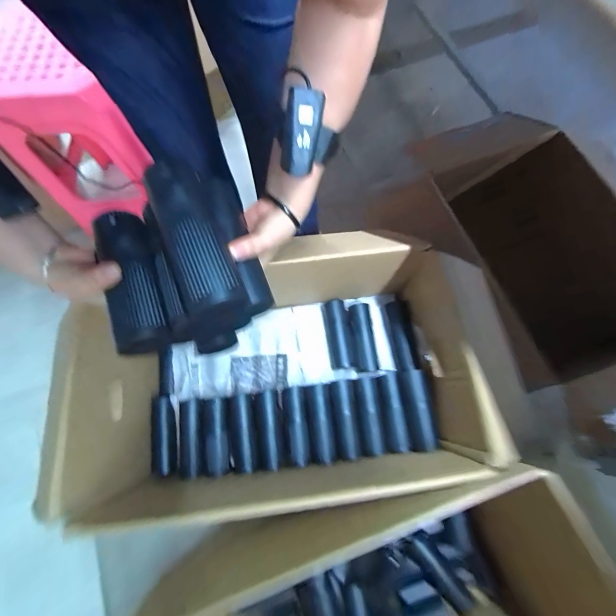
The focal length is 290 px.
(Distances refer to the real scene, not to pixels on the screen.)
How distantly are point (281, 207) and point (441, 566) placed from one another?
83.4 centimetres

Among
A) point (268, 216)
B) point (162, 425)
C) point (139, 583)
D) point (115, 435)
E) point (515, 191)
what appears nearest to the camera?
point (268, 216)

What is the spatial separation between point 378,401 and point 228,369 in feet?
1.194

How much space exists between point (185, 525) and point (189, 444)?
1.575ft

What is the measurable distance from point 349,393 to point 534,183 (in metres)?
0.893

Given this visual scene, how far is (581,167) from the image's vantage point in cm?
80.2

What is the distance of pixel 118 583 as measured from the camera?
0.758 m

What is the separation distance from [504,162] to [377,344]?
2.702 ft

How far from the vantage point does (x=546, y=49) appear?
0.825 metres

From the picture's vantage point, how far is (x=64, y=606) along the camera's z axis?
0.902 m

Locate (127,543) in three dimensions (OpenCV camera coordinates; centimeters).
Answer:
(-50.2, 65.6, 81.4)

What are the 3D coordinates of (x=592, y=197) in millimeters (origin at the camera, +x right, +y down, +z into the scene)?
(776, -301, 798)

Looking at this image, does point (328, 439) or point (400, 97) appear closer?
point (328, 439)

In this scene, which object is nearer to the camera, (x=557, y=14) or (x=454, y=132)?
(x=557, y=14)

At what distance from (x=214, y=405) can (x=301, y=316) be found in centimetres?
29.3

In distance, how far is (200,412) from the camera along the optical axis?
660 millimetres

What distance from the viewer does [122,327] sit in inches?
11.40

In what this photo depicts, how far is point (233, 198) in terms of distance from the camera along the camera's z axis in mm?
361

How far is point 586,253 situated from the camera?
832 millimetres

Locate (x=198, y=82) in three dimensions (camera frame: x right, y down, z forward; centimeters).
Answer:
(-18.3, -37.5, 48.6)

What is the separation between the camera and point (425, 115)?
1155 millimetres

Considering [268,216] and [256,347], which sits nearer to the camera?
[268,216]

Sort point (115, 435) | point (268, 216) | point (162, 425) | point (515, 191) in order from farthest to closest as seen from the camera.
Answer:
1. point (515, 191)
2. point (162, 425)
3. point (115, 435)
4. point (268, 216)
